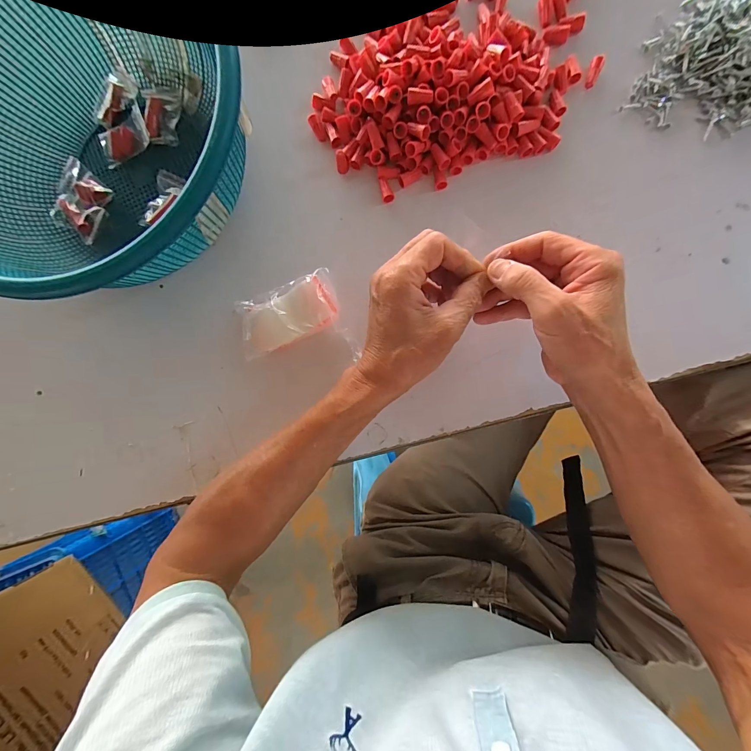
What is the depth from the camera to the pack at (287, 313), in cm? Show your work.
Opposite edges: (242, 333), (335, 294)
Actual size across the line of sight ≈ 9.7 cm
Apparent size = √((335 − 242)² + (333 − 294)²) = 101 px
Focal length ≈ 340 px
Distance from the camera = focal length × actual size / apparent size = 340 × 9.7 / 101 = 32.7 cm
